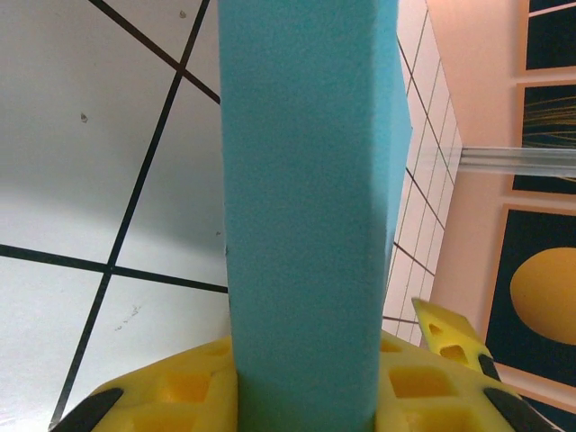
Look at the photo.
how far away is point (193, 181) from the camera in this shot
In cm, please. 18.9 cm
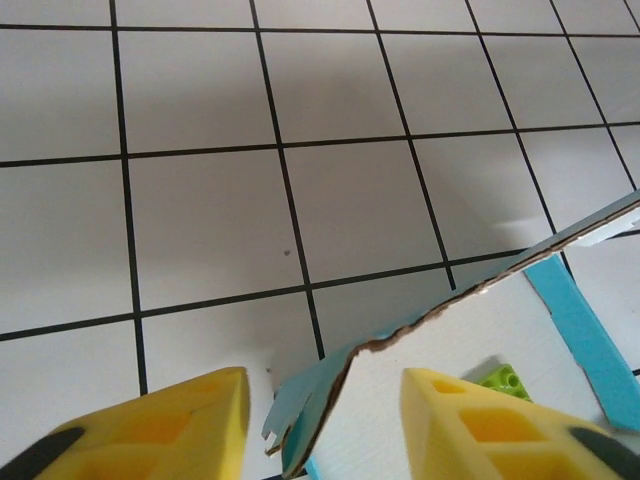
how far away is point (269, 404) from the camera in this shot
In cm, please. 22.2 cm
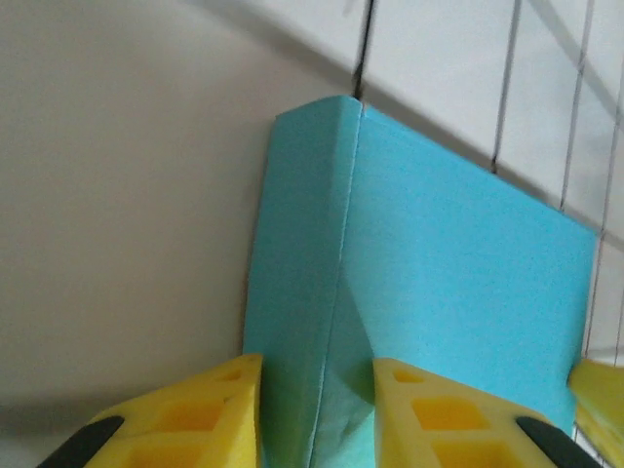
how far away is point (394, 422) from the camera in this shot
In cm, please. 6.4 cm
